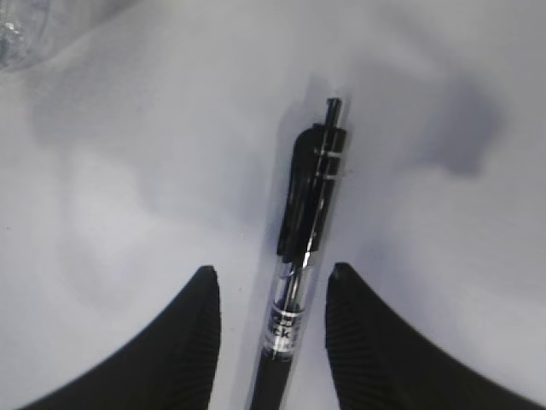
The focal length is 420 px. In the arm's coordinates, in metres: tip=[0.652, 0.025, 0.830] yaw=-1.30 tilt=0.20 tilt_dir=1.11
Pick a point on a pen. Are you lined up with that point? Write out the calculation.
Pen: at (319, 147)
Where the gripper would land: (279, 243)
Gap right in the picture: about 0.012 m
Gap up in the picture: about 0.033 m
Picture right, in the arm's axes = (cos(yaw), sin(yaw)) = (cos(-1.30), sin(-1.30)) = (0.267, -0.964)
Picture up, in the arm's axes = (-sin(yaw), cos(yaw)) = (0.964, 0.267)
Move = gap right * picture right + gap up * picture up = 0.012 * (0.267, -0.964) + 0.033 * (0.964, 0.267) = (0.035, -0.003) m
Target = tip + move = (0.652, 0.025) + (0.035, -0.003) = (0.687, 0.022) m
Length of the move = sqrt(0.035^2 + (-0.003)^2) = 0.035 m
Lined up (within 0.02 m)? 0.035 >= 0.02, so no
